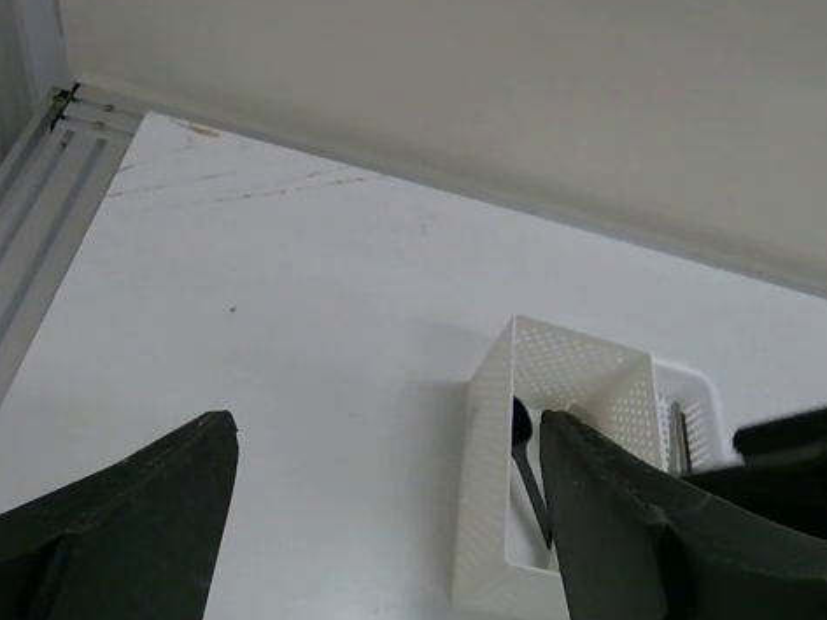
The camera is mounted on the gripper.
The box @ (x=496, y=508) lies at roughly 17.5 in from the camera.
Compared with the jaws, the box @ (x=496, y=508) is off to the right.
